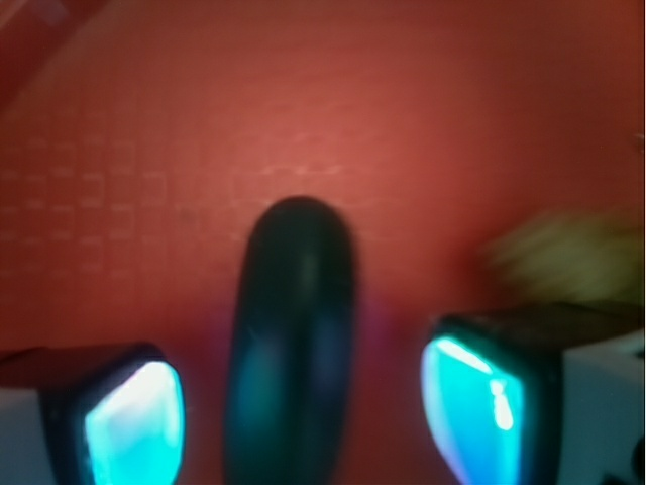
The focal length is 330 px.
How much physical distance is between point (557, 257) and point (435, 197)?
0.127ft

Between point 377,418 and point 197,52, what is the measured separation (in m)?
0.102

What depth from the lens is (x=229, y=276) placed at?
81 millimetres

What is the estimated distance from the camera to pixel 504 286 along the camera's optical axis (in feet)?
0.280

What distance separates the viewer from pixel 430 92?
0.082 meters

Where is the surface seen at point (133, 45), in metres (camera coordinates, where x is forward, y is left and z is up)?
(0.078, 0.043, 0.050)

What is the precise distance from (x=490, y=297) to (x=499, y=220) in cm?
2.0

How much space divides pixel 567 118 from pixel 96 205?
0.410 feet

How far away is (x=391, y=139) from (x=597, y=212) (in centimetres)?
6.3

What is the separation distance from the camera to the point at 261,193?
0.081 m

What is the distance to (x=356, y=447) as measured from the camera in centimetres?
8.4

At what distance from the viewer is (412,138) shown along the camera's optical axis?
82 millimetres

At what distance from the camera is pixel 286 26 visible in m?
0.080

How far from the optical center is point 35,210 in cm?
7.7

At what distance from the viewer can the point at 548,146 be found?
85 mm

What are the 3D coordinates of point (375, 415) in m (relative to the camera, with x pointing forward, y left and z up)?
(0.084, -0.018, -0.043)

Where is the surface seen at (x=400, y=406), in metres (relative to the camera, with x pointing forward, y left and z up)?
(0.085, -0.024, -0.041)

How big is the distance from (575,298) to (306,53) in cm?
9.7
